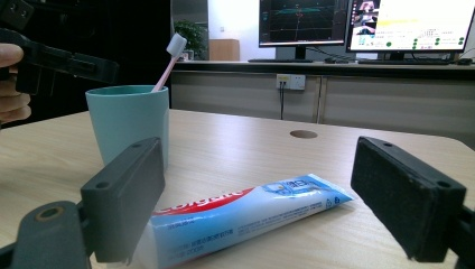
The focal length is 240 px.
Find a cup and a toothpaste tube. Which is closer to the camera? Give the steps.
Cup: at (129, 110), depth ≈ 24.0 cm
Toothpaste tube: at (192, 229), depth ≈ 15.8 cm
Depths: 15.8 < 24.0
Closer to the camera: toothpaste tube
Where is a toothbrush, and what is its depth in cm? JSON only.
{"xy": [175, 47], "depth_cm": 29.4}
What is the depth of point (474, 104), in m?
1.16
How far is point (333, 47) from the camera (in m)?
1.70
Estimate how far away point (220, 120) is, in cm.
53.7
